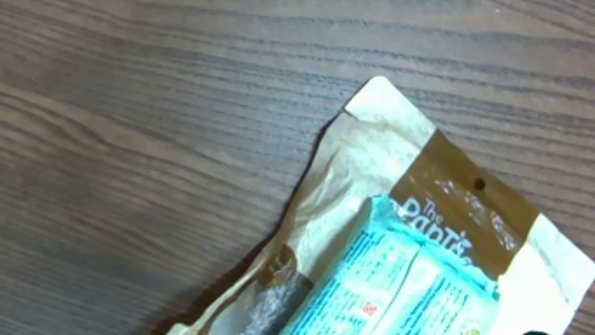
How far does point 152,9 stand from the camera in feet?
0.939

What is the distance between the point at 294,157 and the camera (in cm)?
30.4

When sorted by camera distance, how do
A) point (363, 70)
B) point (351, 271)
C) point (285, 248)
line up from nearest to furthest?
point (351, 271), point (285, 248), point (363, 70)

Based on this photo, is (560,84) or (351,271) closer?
(351,271)

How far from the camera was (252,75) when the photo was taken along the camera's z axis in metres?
0.298

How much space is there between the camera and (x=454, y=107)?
31.8cm

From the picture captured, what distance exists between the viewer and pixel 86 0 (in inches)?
11.02

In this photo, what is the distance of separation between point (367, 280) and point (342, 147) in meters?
0.069

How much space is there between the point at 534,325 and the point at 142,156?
0.218 meters

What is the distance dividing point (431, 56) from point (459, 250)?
0.101m

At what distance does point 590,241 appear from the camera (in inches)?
13.22

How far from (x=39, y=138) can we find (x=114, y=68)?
5.4 cm

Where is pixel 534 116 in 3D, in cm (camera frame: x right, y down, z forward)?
(12.4, -2.8, 32.6)

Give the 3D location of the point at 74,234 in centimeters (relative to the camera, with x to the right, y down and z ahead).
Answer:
(-11.8, 3.6, 28.7)

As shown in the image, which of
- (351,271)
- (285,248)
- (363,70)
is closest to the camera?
(351,271)

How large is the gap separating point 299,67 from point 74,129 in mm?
123

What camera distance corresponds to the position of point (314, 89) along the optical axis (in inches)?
11.96

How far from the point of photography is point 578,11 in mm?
326

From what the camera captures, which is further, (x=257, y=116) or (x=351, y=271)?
(x=257, y=116)

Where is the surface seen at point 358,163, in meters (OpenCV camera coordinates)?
(0.029, -0.002, 0.291)

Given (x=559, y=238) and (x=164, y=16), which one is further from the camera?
(x=559, y=238)

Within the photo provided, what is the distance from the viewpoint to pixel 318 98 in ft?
0.999
